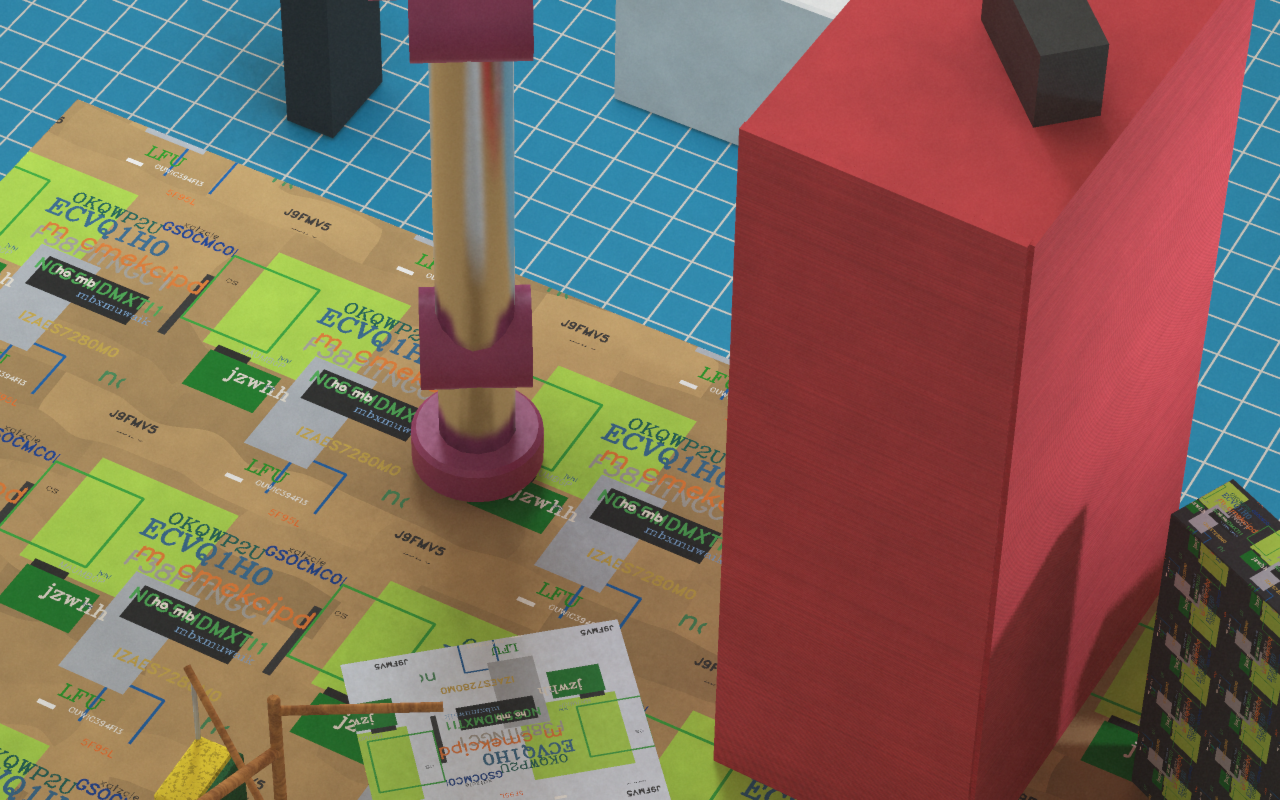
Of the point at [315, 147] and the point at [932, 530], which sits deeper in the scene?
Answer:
point at [315, 147]
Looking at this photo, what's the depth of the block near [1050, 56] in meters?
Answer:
2.77
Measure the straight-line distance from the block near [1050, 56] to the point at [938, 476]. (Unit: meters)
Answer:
0.31
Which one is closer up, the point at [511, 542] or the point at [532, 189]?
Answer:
point at [511, 542]
